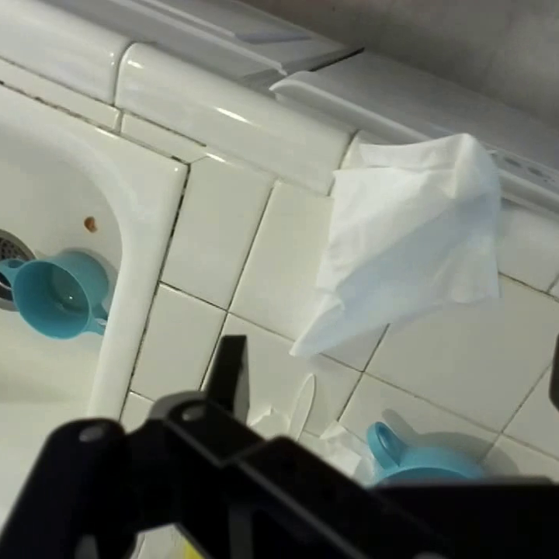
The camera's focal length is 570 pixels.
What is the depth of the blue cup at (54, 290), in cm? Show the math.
Actual size ≈ 9.3 cm
Opposite edges: (50, 258), (61, 338)
Apparent size = sqrt((61 - 50)^2 + (338 - 258)^2) = 81 px
Depth = focal length * actual size / apparent size = 570 * 9.3 / 81 = 65.4 cm
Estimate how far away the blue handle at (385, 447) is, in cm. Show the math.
Actual size ≈ 3.1 cm
Opposite edges: (367, 430), (399, 461)
Apparent size = sqrt((399 - 367)^2 + (461 - 430)^2) = 45 px
Depth = focal length * actual size / apparent size = 570 * 3.1 / 45 = 39.3 cm
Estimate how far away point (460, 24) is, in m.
1.128
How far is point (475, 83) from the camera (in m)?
1.167
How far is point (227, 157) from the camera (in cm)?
38.1
